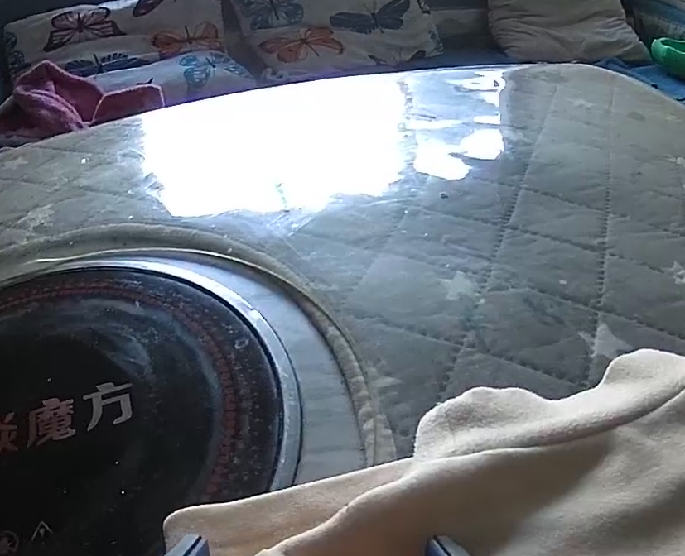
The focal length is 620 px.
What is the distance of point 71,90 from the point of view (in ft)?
4.26

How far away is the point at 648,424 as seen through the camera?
0.17 meters

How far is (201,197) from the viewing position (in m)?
0.35

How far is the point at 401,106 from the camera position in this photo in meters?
0.48

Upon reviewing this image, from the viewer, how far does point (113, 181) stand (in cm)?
38.0

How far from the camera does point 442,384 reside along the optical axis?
22.5 cm

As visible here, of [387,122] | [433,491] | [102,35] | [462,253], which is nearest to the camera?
[433,491]

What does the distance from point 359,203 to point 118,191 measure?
153 mm

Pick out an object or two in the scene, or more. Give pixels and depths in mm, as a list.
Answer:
- cream garment (605, 481): 159 mm
- bench (522, 232): 319 mm
- round black hotplate (50, 431): 211 mm

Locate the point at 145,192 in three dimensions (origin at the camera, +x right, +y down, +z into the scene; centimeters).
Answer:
(-11.9, -5.6, 36.3)

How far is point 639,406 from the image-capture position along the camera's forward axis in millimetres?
180

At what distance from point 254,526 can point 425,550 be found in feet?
0.17

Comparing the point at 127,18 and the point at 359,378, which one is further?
the point at 127,18

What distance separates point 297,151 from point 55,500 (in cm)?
27.9

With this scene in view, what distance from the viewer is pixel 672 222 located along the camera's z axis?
0.34 m

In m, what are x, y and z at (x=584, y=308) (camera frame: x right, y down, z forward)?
(0.110, 0.010, 0.265)

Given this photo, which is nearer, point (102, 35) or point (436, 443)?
point (436, 443)

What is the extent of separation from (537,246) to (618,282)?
4.6cm
